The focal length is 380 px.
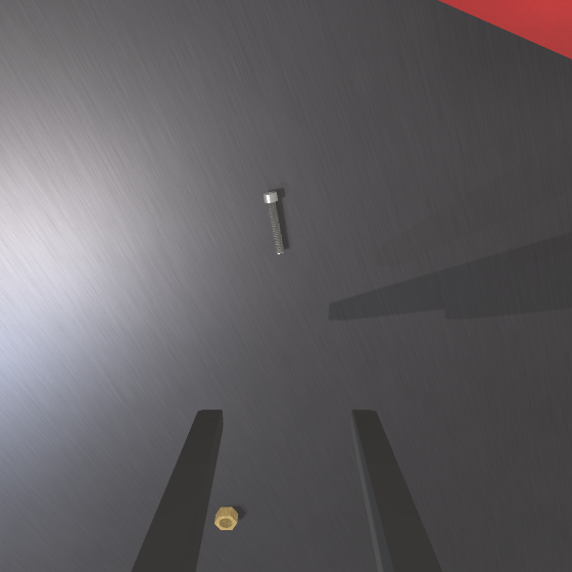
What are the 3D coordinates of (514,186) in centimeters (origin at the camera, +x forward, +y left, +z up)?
(13.4, -7.9, 3.5)

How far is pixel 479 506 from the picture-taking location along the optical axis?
0.19 metres

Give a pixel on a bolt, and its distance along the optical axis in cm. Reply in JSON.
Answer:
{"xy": [274, 220], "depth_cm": 13.4}

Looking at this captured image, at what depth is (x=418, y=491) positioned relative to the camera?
18.7 cm

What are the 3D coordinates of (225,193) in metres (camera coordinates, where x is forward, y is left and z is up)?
(0.133, 0.021, 0.032)

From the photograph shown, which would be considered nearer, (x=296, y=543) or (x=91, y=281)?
(x=91, y=281)

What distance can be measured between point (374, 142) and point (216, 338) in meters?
0.09

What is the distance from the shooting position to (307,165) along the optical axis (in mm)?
130

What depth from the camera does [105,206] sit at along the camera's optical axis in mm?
134

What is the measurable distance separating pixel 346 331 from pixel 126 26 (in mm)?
126

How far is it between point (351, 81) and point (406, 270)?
0.07m

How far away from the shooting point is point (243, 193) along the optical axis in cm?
13.3

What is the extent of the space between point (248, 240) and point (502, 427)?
141mm

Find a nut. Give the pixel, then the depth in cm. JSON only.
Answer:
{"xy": [226, 518], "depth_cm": 19.2}

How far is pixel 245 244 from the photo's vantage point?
0.460ft

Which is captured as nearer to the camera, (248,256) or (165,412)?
(248,256)

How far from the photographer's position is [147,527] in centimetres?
19.4

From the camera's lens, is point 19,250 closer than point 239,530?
Yes

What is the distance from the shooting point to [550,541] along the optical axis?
0.20 m
